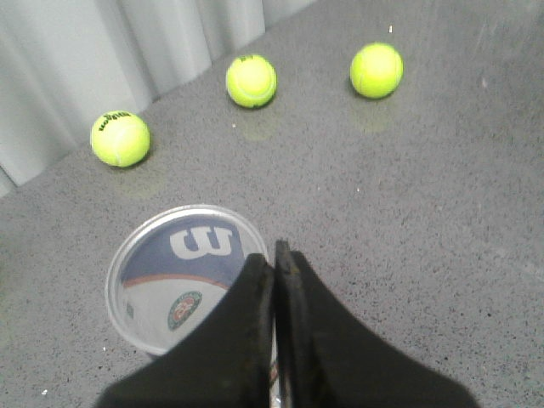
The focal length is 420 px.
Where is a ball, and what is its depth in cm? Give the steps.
Position in the image: (376, 65)
Endpoints: (376, 42), (376, 98)
Apparent span = 98 - 42 = 56 px
Actual span ≈ 6.9 cm
Depth = focal length × actual span / apparent span = 420 × 6.9 / 56 = 51.8 cm
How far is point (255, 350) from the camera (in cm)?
7.2
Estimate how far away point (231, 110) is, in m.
0.594
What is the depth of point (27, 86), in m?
0.493
